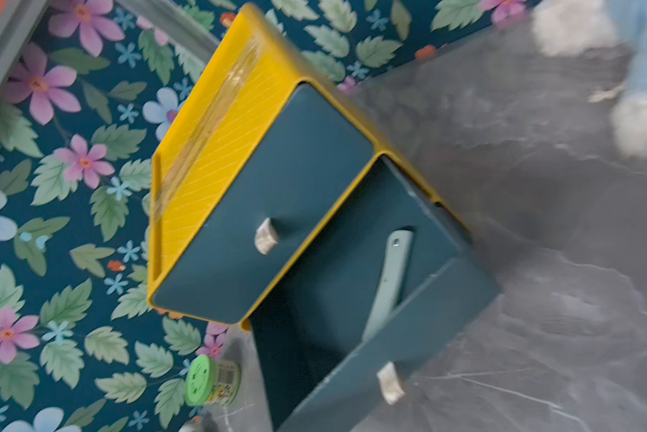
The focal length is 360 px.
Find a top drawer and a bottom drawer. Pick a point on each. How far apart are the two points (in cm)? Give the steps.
Top drawer: pixel (313, 153), depth ≈ 22.9 cm
Bottom drawer: pixel (327, 402), depth ≈ 24.8 cm
Offset in the image plane ≈ 15.3 cm
Depth offset = 24.8 − 22.9 = 1.9 cm
Total distance = √(offset in the image plane² + depth offset²) = √(15.3² + 1.9²) = 15.4 cm
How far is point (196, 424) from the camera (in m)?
0.560
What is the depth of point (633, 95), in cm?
26.9
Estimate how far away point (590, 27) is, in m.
0.295
